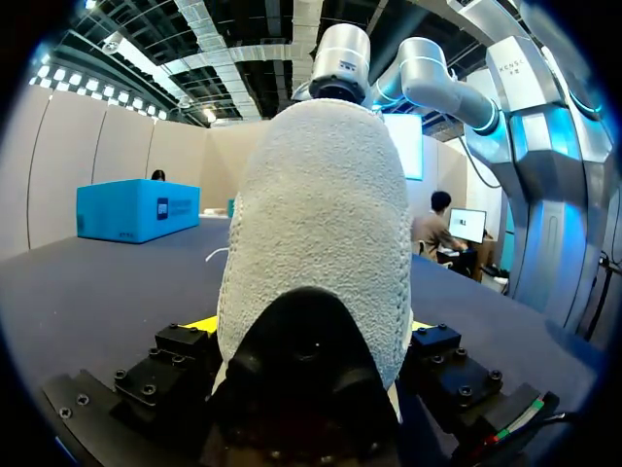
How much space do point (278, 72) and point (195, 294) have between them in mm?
5394

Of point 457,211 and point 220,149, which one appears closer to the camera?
point 457,211

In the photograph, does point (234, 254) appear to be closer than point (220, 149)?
Yes

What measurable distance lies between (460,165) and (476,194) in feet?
1.54

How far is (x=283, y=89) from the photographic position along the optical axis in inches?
169.96

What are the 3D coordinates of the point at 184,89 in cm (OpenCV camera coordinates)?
(-316.9, -378.8, 344.3)

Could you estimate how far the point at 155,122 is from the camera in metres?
1.63

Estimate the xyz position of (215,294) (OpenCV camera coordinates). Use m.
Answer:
(-0.097, 0.058, 0.193)

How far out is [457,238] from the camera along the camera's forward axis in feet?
6.79

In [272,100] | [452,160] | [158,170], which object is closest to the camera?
[158,170]

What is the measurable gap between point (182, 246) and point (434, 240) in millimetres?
2031

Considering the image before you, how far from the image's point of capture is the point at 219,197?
2435 millimetres

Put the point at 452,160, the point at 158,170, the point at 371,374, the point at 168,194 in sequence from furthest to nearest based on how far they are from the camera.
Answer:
the point at 452,160, the point at 158,170, the point at 168,194, the point at 371,374

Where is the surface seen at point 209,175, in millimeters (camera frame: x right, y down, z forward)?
(-1302, -820, 2376)

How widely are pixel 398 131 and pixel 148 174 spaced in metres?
2.73

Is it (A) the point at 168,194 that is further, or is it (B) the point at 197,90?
(B) the point at 197,90

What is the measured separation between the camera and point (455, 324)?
0.15 metres

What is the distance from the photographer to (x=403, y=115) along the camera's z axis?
153.4 centimetres

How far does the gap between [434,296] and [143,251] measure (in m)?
0.47

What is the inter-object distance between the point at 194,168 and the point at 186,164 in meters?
0.14

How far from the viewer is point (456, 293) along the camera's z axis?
0.729 ft

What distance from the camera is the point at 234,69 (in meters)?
2.82

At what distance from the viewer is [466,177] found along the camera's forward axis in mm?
2297
